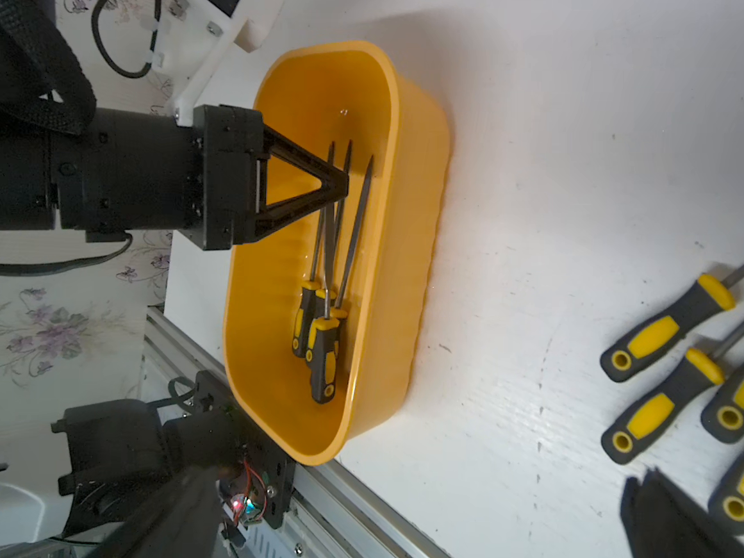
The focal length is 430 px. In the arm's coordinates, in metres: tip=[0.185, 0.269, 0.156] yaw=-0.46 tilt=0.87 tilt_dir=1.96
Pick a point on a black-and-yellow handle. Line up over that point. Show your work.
Black-and-yellow handle: at (641, 348)
Spot straight below the gripper: (616, 383)
Error right in the image ≈ 0.012 m
Error up in the image ≈ 0.017 m
Image right, in the arm's axes = (cos(yaw), sin(yaw)) = (cos(-0.46), sin(-0.46)) = (0.896, -0.444)
Image up, in the arm's axes = (-sin(yaw), cos(yaw)) = (0.444, 0.896)
Move = error right · image right + error up · image up = 0.012 · (0.896, -0.444) + 0.017 · (0.444, 0.896) = (0.018, 0.010) m
Goal = tip + move = (0.185, 0.269) + (0.018, 0.010) = (0.203, 0.279) m
Distance to move = √(0.018² + 0.010²) = 0.021 m
Lined up to begin with (within 0.02 m)? 0.021 ≥ 0.02, so no
